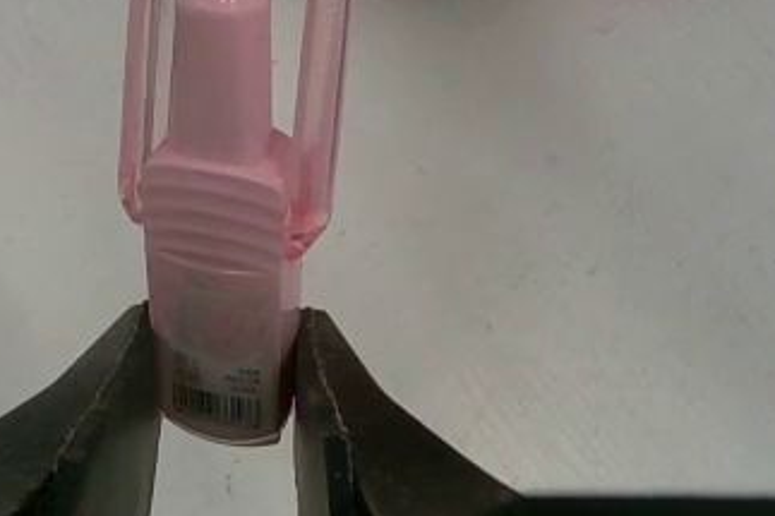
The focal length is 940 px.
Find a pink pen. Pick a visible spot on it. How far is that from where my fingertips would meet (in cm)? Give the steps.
Where the fingertips would meet: pixel (229, 332), depth ≈ 14.9 cm
Pink pen: pixel (229, 195), depth ≈ 11.6 cm
Ahead = object depth − fingertip depth = 11.6 − 14.9 = -3.3 cm
Right of the fingertips ≈ 0.1 cm
Down from the fingertips ≈ -2.0 cm
Distance = √(ahead² + right² + down²) = √((-3.3)² + 0.1² + (-2.0)²) = 3.9 cm
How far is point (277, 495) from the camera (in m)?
0.299
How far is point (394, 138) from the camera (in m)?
0.329
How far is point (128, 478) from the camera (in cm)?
10.7
